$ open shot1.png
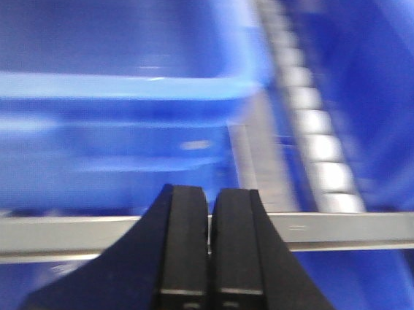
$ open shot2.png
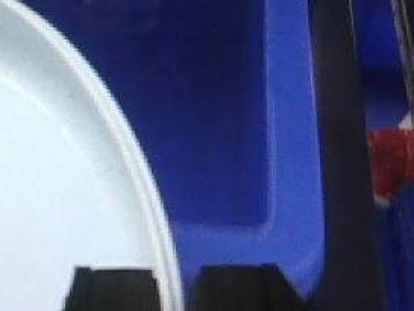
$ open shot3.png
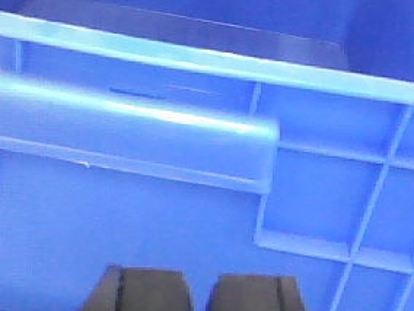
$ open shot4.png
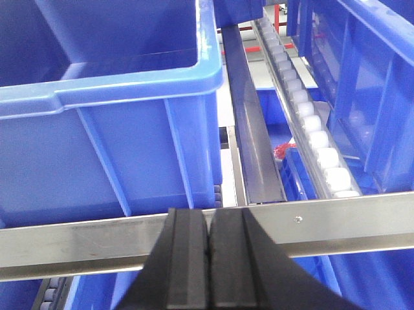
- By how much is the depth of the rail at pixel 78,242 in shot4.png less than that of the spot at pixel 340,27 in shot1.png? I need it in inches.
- 2.9 in.
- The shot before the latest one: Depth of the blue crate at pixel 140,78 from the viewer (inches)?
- 10.1 in.
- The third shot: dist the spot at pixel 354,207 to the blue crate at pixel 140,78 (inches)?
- 4.0 in.
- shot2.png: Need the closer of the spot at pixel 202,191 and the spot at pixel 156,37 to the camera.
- The spot at pixel 202,191.
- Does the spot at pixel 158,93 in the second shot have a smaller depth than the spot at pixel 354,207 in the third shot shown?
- No.
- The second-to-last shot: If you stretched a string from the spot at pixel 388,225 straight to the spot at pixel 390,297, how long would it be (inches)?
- 1.4 in.
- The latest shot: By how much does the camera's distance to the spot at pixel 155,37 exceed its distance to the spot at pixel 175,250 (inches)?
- 22.6 in.
